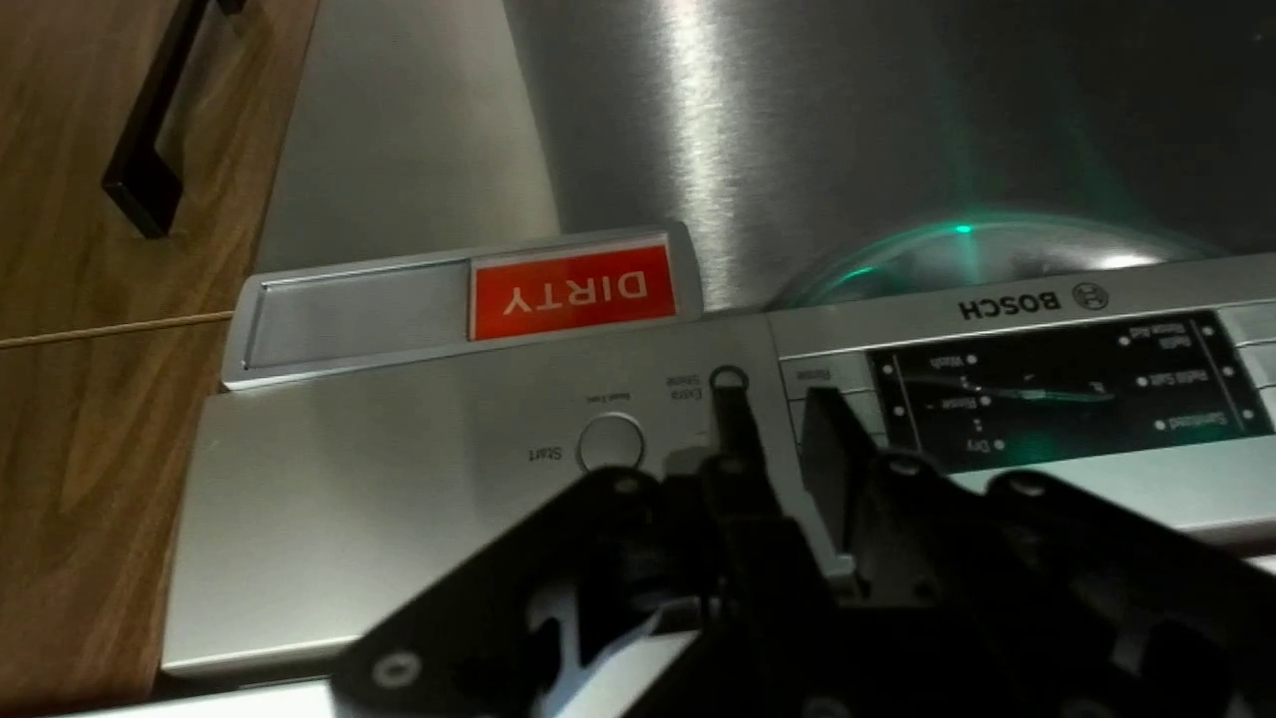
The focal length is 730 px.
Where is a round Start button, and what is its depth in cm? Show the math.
Location: (610, 441)
Edge pixels: (576, 445), (644, 438)
Size in the image = sqrt((644 - 576)^2 + (445 - 438)^2) = 68 px
Actual size ≈ 2.2 cm
Depth = focal length * actual size / size in the image = 730 * 2.2 / 68 = 23.6 cm
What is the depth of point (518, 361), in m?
0.256
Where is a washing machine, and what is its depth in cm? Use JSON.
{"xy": [639, 120], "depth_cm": 33.7}
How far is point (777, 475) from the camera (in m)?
0.229
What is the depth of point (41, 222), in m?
0.354
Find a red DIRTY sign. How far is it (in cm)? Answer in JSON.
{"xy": [573, 293], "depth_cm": 27.7}
